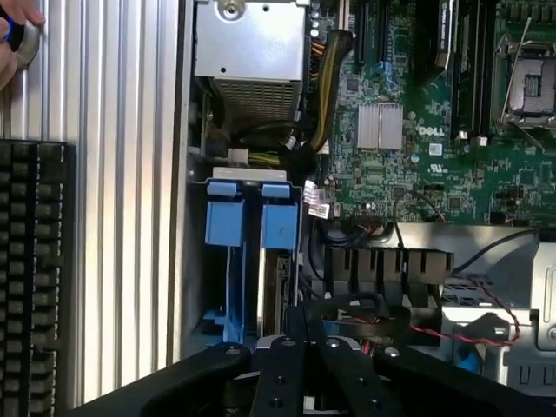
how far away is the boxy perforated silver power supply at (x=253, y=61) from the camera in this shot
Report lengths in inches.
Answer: 7.7
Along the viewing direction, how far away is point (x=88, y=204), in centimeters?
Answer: 36.7
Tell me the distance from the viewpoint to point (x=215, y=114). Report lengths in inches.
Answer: 9.2
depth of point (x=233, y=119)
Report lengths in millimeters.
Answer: 274
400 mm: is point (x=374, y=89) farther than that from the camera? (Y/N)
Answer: N.
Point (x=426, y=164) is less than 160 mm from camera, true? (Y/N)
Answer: N.
